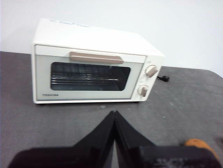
1. The potato at <196, 143> is how far from the camera (inches)?
Along the camera's viewing axis, the potato at <196, 143> is 16.6 inches out.
2. Work out how far left or right the potato at <196, 143> is from the claw. (in inches)
Measured sideways from the fingers, the position of the potato at <196, 143> is 8.6 inches right.
3. The oven at <94, 67> sideways from the fingers: how far (inches)?
The TCP must translate sideways to align with the oven at <94, 67>, by 2.2 inches left.
4. would 20 inches of forward travel leave the gripper short of the oven at <94, 67>
Return a boolean.
False
